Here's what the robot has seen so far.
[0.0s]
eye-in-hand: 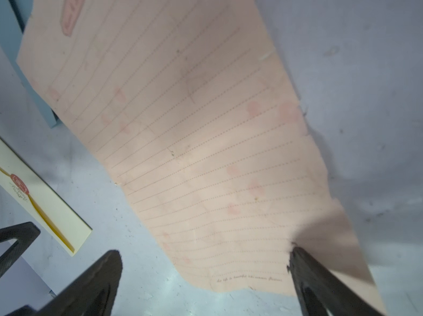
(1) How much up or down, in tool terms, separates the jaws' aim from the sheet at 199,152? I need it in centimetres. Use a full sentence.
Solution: Seen from the wrist camera, the sheet at 199,152 sits off the gripper axis vertically, at 4.4 centimetres up.
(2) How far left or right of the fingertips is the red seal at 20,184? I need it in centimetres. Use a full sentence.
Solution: I need to move sideways to line up with the red seal at 20,184, and the move is 23.8 centimetres to the left.
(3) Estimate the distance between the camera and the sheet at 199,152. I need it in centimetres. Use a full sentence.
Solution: Relative to the camera, the sheet at 199,152 sits at a depth of 10.3 centimetres.
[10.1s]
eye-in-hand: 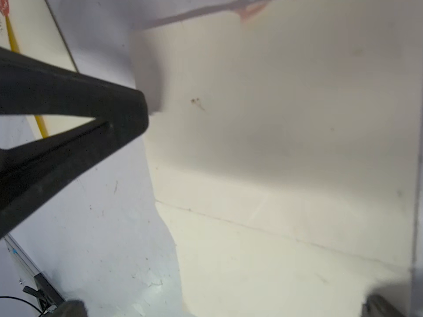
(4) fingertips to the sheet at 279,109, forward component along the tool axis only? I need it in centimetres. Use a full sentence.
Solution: Only counting the approach direction, the sheet at 279,109 is forward of the fingertip plane by 2.8 centimetres.
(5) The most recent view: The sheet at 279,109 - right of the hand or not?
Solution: yep
